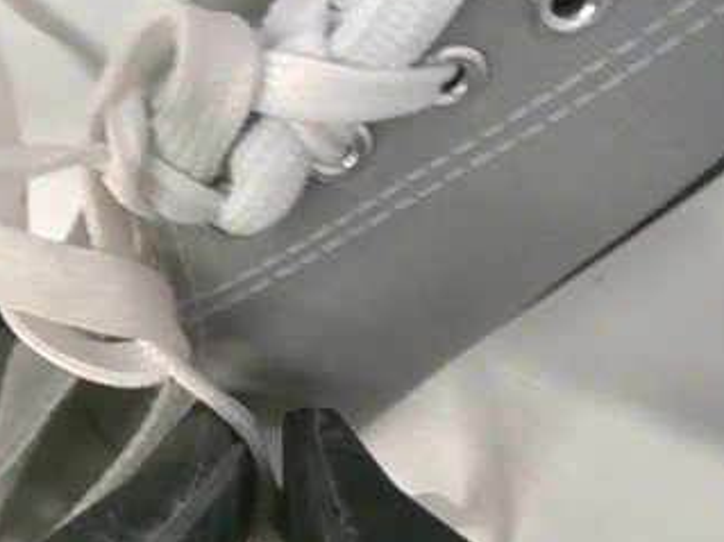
Quick one: the point at (632, 280) or the point at (389, 488), which is farther out from the camera?
The point at (632, 280).

What is the distance between the camera and the point at (17, 531)?
165 mm.

Which has the larger distance to the camera, the point at (237, 144) or the point at (641, 527)?
The point at (641, 527).

Which of the two, the point at (638, 497) or the point at (196, 139), is further from the camera?
The point at (638, 497).

